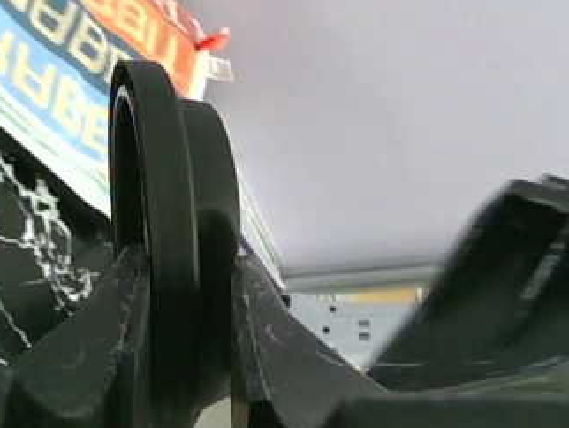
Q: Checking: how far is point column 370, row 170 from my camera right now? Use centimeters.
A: roughly 85.5 cm
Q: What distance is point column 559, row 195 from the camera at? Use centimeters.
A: roughly 21.6 cm
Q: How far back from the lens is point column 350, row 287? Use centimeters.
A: roughly 96.2 cm
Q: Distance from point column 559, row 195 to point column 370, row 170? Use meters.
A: roughly 0.641 m
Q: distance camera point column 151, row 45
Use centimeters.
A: roughly 61.3 cm
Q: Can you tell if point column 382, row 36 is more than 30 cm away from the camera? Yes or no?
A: yes
